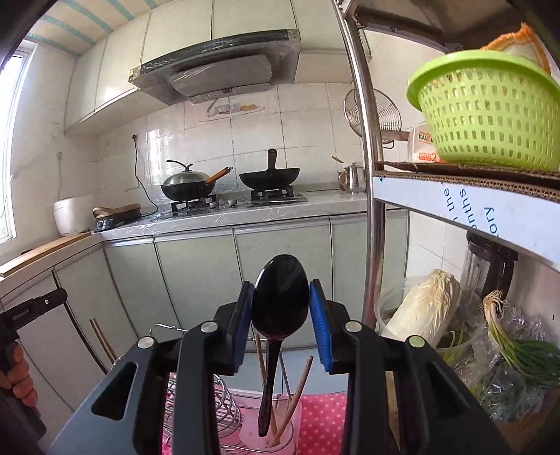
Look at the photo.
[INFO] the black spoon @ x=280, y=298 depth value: 4.4 inches.
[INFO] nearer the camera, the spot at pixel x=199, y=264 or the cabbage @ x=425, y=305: The cabbage @ x=425, y=305.
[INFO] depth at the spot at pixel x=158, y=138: 50.3 inches.
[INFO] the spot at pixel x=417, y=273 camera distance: 32.2 inches.
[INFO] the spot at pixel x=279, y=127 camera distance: 50.9 inches.
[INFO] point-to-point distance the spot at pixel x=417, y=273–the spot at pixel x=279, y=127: 45.8 inches.
